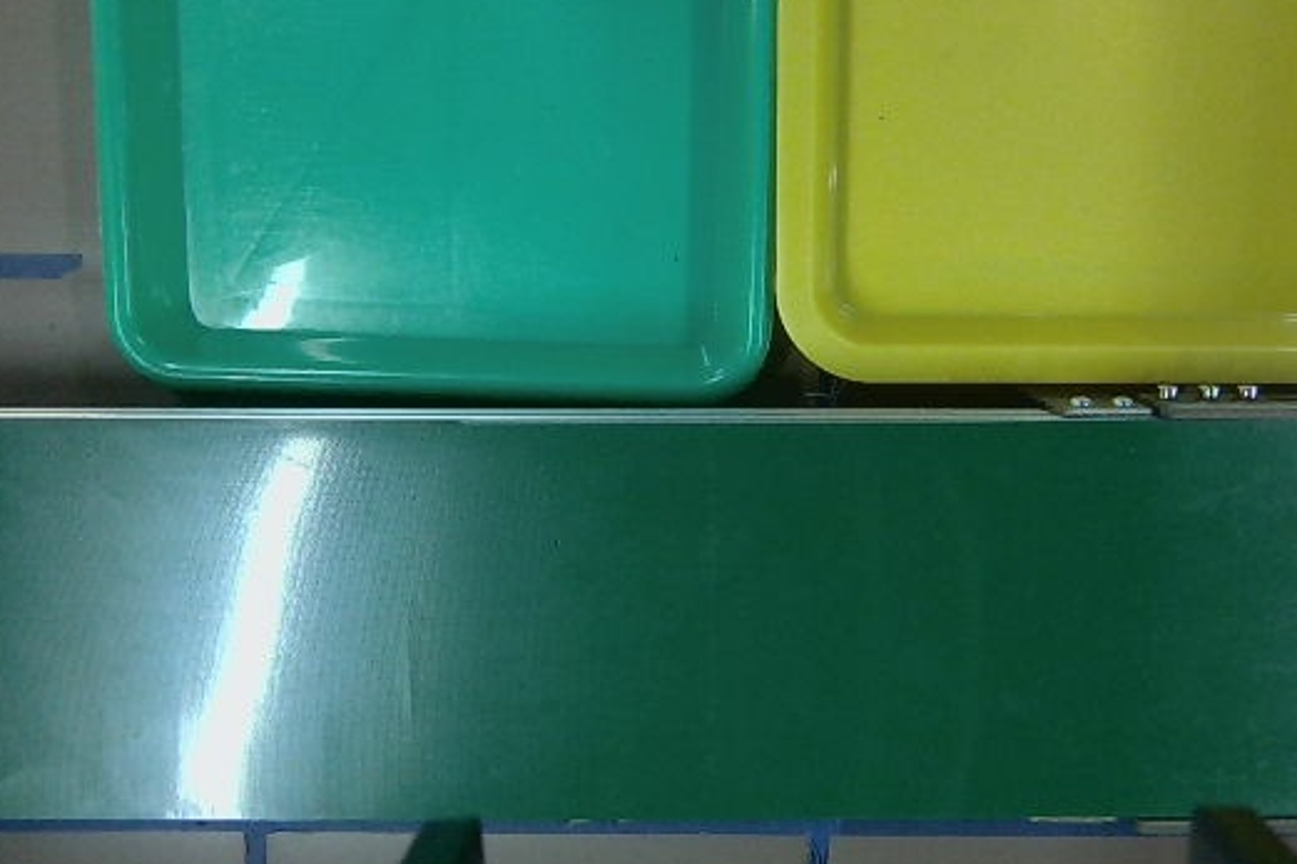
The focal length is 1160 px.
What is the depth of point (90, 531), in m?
0.406
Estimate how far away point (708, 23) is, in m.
0.444
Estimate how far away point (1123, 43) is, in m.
0.448
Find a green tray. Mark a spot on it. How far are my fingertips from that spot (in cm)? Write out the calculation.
Where the fingertips would meet: at (829, 838), depth ≈ 16.0 cm
Green tray: at (436, 78), depth ≈ 44.7 cm
Forward = object depth − fingertip depth = 44.7 − 16.0 = 28.7 cm
Right of the fingertips ≈ -13.0 cm
Down from the fingertips ≈ -19.0 cm
Distance = √(forward² + right² + down²) = √(28.7² + (-13.0)² + (-19.0)²) = 36.8 cm
